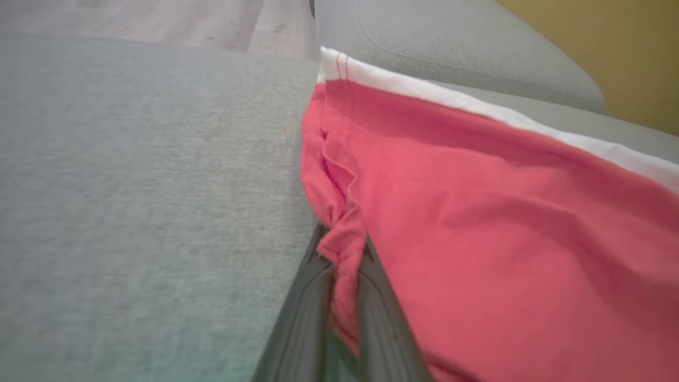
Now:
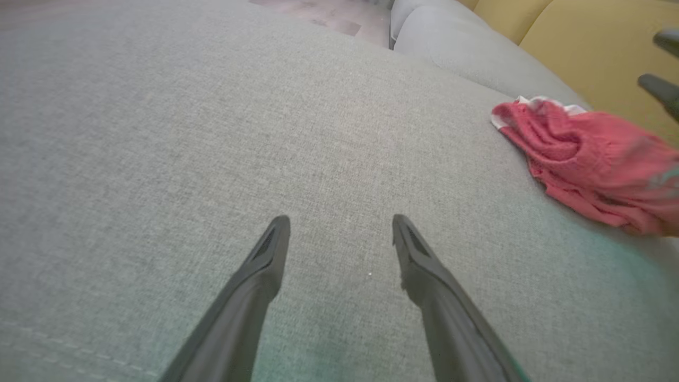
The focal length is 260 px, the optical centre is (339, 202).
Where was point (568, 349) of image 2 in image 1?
out of view
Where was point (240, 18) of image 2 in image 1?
out of view
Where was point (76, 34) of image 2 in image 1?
out of view
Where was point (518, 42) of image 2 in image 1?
out of view
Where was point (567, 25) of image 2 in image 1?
out of view
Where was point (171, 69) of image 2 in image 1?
out of view
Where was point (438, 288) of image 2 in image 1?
on the gripper
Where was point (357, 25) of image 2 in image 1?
out of view
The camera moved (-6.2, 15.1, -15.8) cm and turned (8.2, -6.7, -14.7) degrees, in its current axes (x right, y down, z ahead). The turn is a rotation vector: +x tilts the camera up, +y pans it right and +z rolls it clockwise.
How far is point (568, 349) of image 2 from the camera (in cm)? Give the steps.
In image 1: out of view, so can't triangulate
Depth by eye ≈ 13.0 cm
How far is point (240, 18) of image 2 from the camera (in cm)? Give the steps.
In image 1: out of view, so can't triangulate
Depth by eye ≈ 28.9 cm
